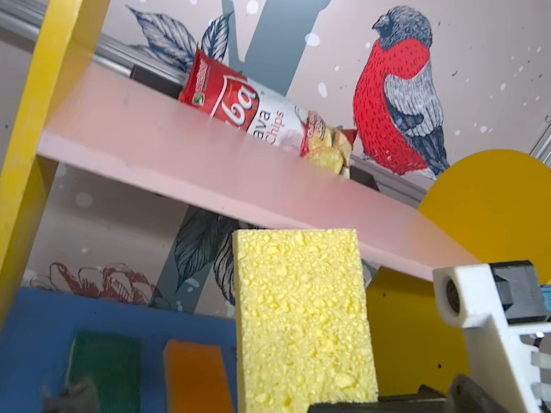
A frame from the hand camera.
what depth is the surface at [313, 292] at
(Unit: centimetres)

20.5 centimeters

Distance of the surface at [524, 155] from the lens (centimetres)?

45.8 centimeters

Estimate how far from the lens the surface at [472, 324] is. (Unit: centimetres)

20.1 centimeters

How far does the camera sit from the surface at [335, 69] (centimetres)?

57.2 centimeters

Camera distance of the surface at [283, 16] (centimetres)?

51.0 centimeters

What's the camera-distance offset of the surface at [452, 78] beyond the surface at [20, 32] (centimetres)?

26.8 centimeters

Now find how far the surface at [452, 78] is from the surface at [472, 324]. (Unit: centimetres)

56.7 centimeters

